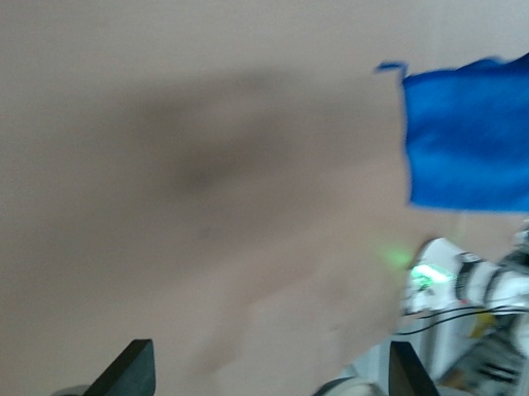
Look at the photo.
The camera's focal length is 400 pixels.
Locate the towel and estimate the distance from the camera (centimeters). (490, 133), 39 cm
